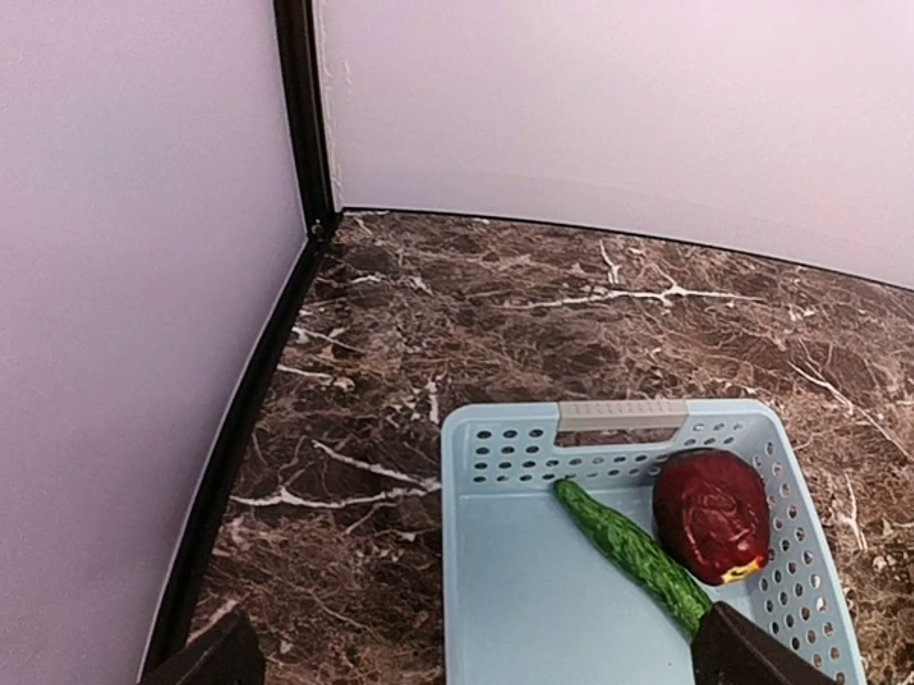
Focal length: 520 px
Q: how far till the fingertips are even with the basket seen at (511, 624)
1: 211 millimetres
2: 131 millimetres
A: 2
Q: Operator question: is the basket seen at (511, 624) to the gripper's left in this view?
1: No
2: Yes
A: 1
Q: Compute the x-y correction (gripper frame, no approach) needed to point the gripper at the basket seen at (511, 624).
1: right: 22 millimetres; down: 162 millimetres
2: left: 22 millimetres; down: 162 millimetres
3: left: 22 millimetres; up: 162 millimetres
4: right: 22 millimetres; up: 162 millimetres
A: 1
